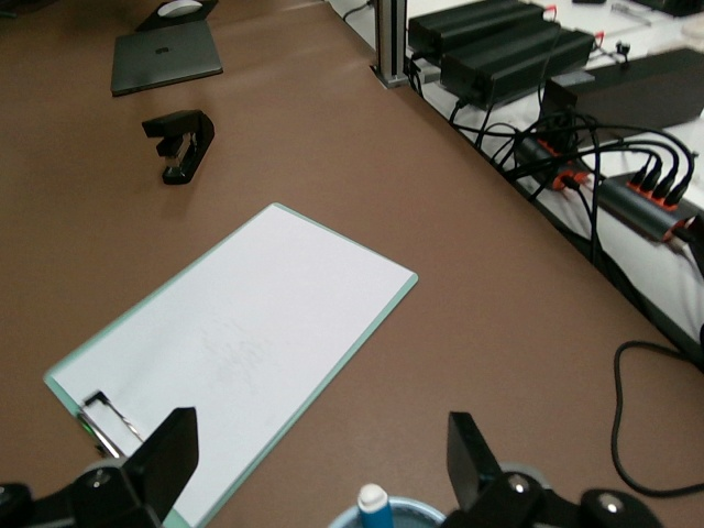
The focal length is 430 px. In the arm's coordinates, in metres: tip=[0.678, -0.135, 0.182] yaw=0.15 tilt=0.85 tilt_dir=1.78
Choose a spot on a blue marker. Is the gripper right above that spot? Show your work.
Blue marker: pixel (372, 501)
Going straight down, the gripper lands at: (358, 523)
Offset right in the image ≈ 0.014 m
Offset up in the image ≈ -0.013 m (as if seen from straight overhead; perspective puts the point's pixel above the landing spot)
Image right, in the arm's axes = (cos(yaw), sin(yaw)) = (cos(0.15), sin(0.15)) = (0.989, 0.149)
Image up, in the arm's axes = (-sin(yaw), cos(yaw)) = (-0.149, 0.989)
Move = offset right * image right + offset up * image up = 0.014 * (0.989, 0.149) + (-0.013) * (-0.149, 0.989) = (0.016, -0.011) m
Target = tip + move = (0.678, -0.135) + (0.016, -0.011) = (0.694, -0.146) m
Length of the move = sqrt(0.016^2 + (-0.011)^2) = 0.019 m
Lined up (within 0.02 m)? 0.019 < 0.02, so yes
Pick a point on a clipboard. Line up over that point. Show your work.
Clipboard: pixel (245, 336)
Going straight down, the gripper lands at: (358, 523)
Offset right in the image ≈ -0.106 m
Offset up in the image ≈ 0.162 m
Image right, in the arm's axes = (cos(yaw), sin(yaw)) = (cos(0.15), sin(0.15)) = (0.989, 0.149)
Image up, in the arm's axes = (-sin(yaw), cos(yaw)) = (-0.149, 0.989)
Move = offset right * image right + offset up * image up = -0.106 * (0.989, 0.149) + 0.162 * (-0.149, 0.989) = (-0.129, 0.144) m
Target = tip + move = (0.678, -0.135) + (-0.129, 0.144) = (0.549, 0.009) m
Length of the move = sqrt((-0.129)^2 + 0.144^2) = 0.193 m
Lined up already (within 0.02 m)? 0.193 >= 0.02, so no
